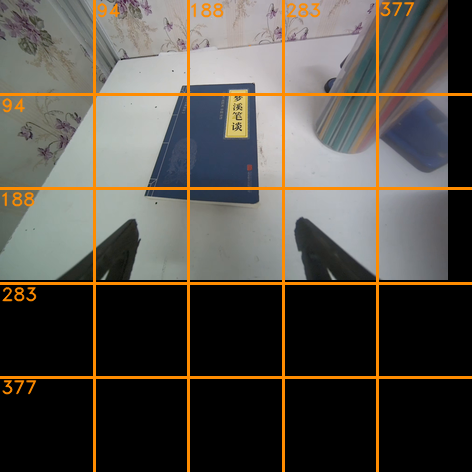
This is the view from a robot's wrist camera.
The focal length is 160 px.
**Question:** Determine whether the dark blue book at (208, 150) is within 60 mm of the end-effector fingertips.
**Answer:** No.

